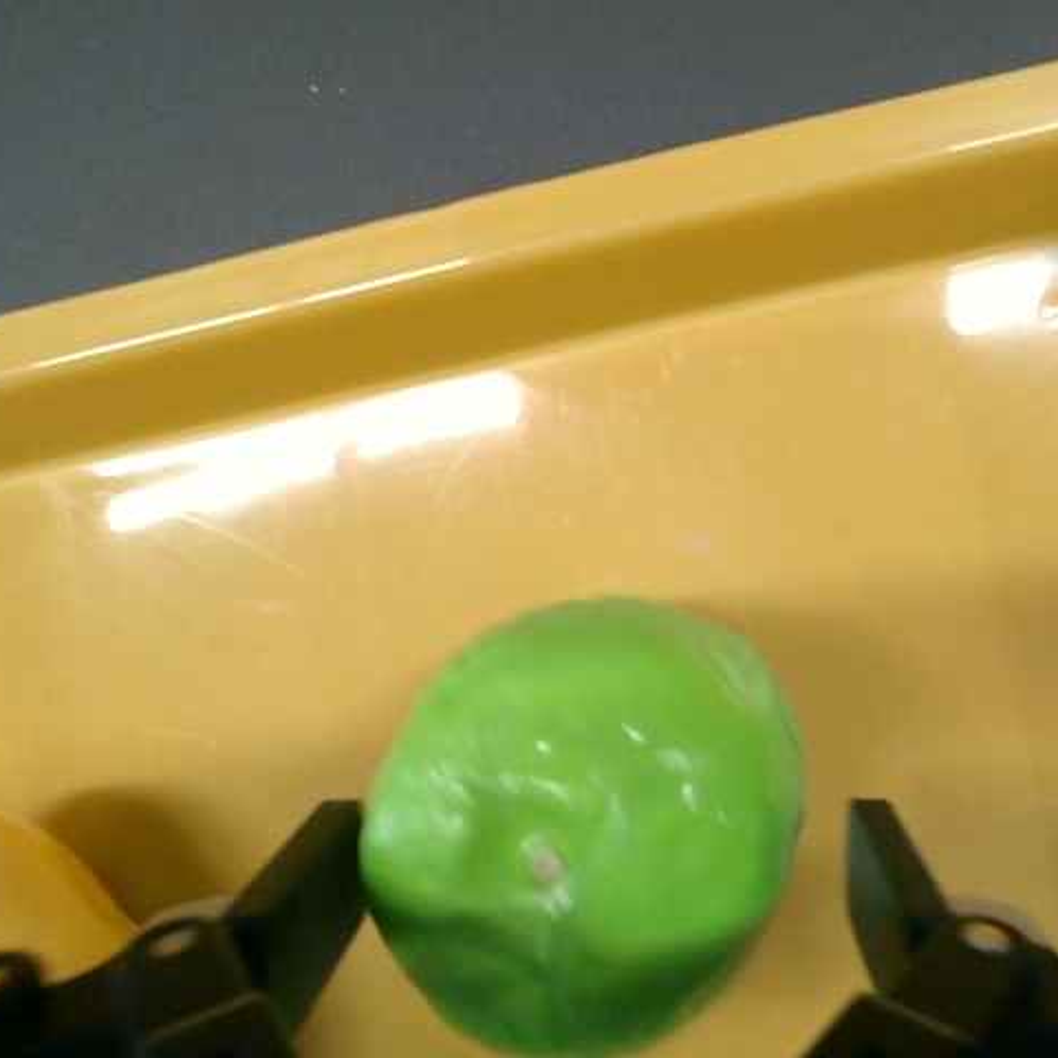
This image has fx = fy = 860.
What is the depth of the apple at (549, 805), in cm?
12.6
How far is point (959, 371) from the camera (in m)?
0.182
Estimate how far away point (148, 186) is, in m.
0.191
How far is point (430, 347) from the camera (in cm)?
18.2
